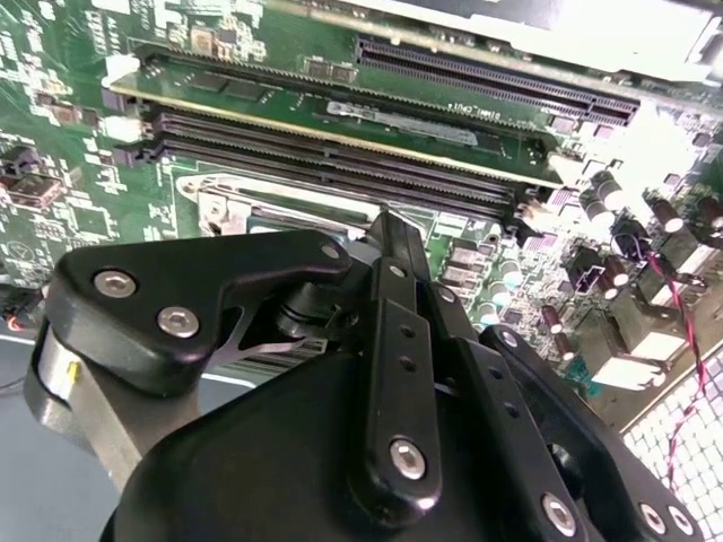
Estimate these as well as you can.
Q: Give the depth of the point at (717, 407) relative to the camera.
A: Close to 6.3 in.
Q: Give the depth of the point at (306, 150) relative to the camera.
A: Close to 6.4 in.
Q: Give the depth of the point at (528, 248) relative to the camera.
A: Close to 6.4 in.
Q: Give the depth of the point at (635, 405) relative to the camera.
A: Close to 7.9 in.
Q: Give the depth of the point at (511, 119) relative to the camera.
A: Close to 6.0 in.
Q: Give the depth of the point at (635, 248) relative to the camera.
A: Close to 6.5 in.
